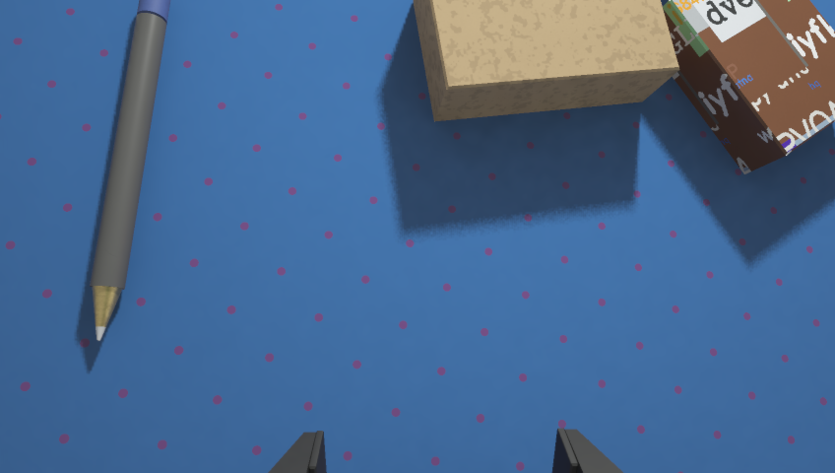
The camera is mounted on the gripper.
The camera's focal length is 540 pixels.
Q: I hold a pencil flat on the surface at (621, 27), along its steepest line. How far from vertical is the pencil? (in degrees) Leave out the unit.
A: 90
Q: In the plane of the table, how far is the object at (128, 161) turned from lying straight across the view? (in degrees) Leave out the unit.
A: 88
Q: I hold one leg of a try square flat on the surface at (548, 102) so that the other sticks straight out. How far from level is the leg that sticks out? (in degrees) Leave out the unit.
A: 0
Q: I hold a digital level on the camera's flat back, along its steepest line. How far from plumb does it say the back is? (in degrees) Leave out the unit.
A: 75
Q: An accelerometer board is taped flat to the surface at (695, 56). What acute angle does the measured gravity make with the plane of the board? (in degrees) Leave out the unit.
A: 0
